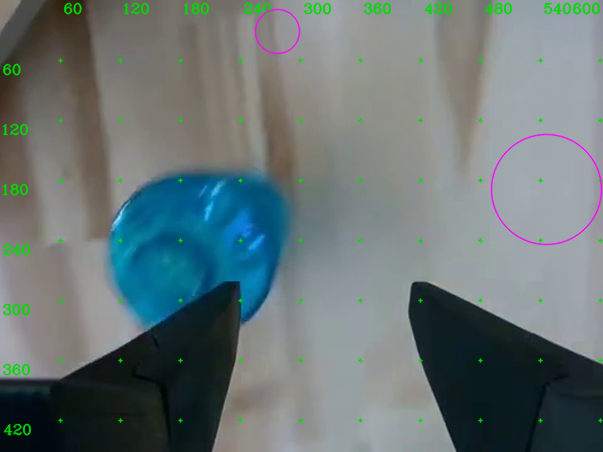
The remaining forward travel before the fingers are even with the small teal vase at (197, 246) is 3 centimeters.
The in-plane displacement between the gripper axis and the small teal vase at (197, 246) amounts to 4 centimeters left and 0 centimeters up.
